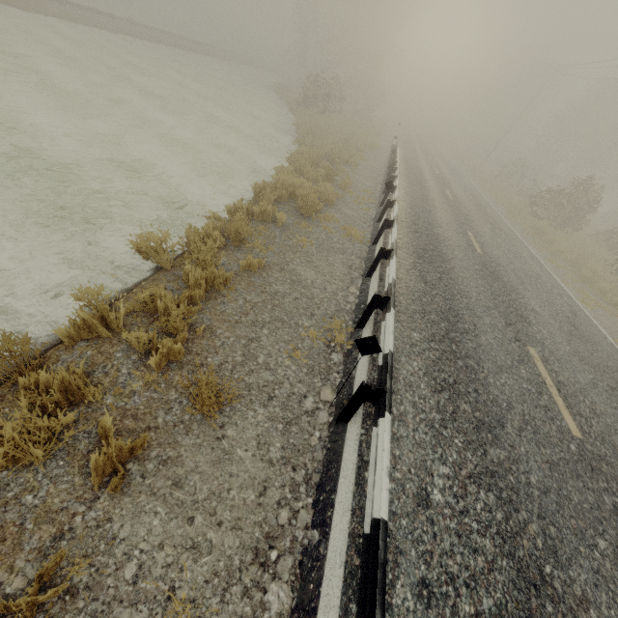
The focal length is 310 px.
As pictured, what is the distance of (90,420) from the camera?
10.3 feet

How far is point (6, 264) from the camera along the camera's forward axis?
496 centimetres

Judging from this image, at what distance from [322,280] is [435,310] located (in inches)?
101

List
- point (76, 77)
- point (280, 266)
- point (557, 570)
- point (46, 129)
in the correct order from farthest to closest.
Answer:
point (76, 77)
point (46, 129)
point (280, 266)
point (557, 570)

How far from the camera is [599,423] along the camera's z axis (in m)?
5.40

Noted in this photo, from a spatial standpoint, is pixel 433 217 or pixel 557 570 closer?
pixel 557 570

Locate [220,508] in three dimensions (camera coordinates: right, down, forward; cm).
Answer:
(-83, 188, 291)

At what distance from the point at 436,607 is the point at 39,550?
10.7 ft

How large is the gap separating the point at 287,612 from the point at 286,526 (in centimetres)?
59

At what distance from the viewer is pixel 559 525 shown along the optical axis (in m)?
3.61

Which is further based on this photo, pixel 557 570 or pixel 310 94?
pixel 310 94

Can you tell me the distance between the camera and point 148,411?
3.37 metres

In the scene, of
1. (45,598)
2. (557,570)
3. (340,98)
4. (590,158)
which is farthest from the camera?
(590,158)

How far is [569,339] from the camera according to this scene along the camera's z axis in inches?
305

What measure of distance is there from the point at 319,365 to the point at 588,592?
3696 millimetres

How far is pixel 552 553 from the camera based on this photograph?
3.32 meters

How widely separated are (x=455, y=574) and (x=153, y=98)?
21065mm

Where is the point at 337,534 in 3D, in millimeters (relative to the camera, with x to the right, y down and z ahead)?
(269, 2126, 2914)

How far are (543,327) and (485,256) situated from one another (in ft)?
12.5

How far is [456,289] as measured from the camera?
7.87 meters

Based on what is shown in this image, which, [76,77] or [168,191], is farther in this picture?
[76,77]
